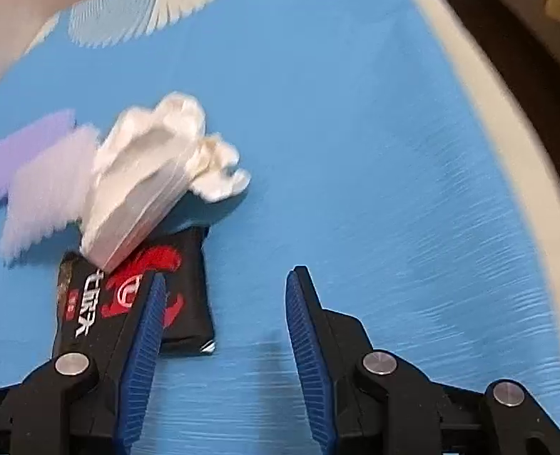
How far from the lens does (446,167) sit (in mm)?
174

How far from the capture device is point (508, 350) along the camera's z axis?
12.0cm

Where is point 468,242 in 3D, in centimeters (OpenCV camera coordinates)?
(6.9, 0.7, 15.0)

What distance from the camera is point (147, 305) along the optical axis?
0.10 meters

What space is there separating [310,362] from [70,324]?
0.14 m

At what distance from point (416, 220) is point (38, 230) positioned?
0.19 m

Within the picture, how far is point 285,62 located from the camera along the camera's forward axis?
0.28 meters

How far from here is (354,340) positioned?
93mm

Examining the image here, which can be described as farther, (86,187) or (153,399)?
(86,187)

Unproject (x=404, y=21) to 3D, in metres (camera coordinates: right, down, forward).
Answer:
(0.085, -0.131, 0.256)

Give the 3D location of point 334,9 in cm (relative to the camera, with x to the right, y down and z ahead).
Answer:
(4.4, -16.0, 29.7)

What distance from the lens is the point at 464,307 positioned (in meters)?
0.14

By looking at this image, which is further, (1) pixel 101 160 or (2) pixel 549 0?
(2) pixel 549 0

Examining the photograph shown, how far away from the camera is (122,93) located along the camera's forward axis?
318 millimetres

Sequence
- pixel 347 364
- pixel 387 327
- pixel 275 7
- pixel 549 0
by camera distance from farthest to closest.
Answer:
pixel 549 0 > pixel 275 7 > pixel 387 327 > pixel 347 364

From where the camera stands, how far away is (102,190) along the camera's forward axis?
18.0 cm

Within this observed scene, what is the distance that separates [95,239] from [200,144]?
0.233 feet

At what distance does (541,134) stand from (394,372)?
709mm

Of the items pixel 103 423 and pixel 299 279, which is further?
pixel 299 279

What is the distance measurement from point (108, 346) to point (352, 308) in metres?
0.09

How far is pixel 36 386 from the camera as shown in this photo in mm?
69

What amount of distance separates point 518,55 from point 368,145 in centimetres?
77.6

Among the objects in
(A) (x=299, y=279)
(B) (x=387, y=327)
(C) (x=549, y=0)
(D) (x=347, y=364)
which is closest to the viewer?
(D) (x=347, y=364)
